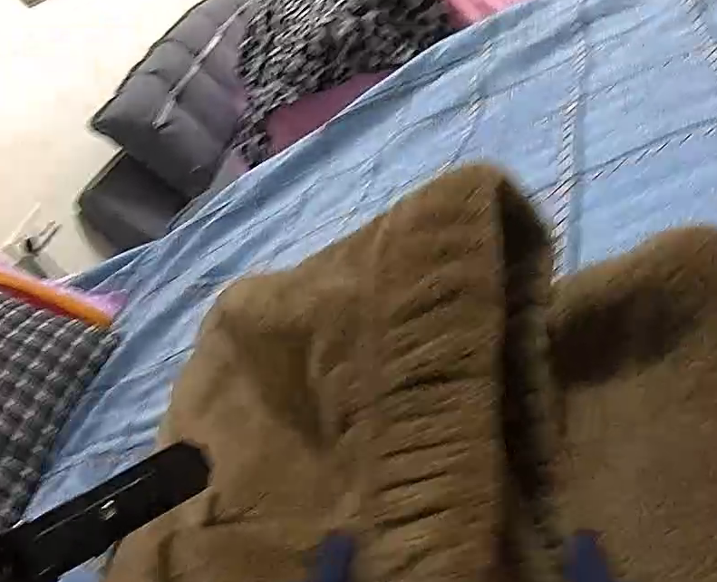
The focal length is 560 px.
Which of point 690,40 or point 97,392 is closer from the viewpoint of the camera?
point 690,40

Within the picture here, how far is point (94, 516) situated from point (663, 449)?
0.548 feet

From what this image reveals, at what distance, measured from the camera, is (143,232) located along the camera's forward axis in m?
1.530

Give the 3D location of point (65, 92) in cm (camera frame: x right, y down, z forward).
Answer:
(-100.9, -71.5, 163.7)

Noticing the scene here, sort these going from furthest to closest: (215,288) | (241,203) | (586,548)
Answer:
(241,203) → (215,288) → (586,548)

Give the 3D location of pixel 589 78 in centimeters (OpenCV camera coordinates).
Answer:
(20.0, -20.6, 46.0)

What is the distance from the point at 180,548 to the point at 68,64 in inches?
79.46

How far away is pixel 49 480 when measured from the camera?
2.356 ft

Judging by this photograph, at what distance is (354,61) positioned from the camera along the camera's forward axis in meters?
1.138

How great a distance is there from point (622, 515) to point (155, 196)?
167.2cm

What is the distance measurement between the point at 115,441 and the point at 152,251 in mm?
590

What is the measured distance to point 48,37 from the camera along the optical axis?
1.651m

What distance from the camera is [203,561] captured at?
0.551 ft

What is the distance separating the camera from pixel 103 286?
1.155 metres

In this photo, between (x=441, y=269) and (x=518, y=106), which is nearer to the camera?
(x=441, y=269)

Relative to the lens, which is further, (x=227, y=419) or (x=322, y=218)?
(x=322, y=218)

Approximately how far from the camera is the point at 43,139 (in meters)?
1.506

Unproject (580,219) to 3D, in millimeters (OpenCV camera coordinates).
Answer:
(132, -47, 319)

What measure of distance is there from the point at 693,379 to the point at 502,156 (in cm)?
35.6

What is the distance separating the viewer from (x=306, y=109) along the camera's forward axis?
122.1cm

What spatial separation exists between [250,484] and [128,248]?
5.024 ft

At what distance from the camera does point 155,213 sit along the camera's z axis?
1.579 meters

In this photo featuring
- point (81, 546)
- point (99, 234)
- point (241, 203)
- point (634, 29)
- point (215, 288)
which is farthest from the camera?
point (99, 234)
